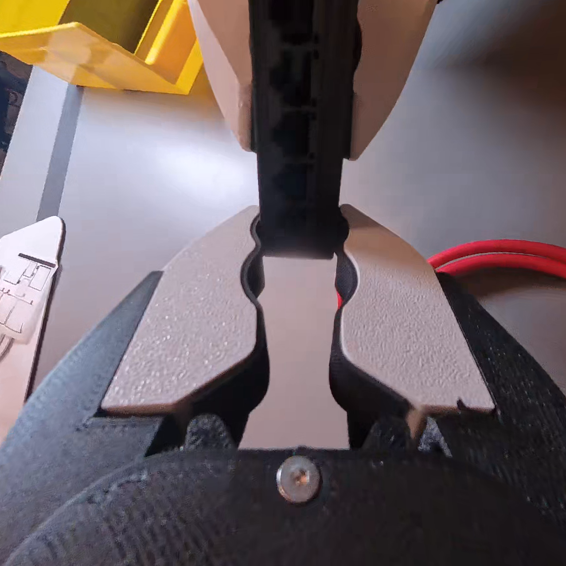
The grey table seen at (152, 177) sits 33 cm from the camera.
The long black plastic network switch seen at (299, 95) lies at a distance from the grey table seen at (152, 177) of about 28 cm.
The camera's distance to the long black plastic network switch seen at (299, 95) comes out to 8 cm.
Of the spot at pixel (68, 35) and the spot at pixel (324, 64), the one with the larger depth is the spot at pixel (68, 35).
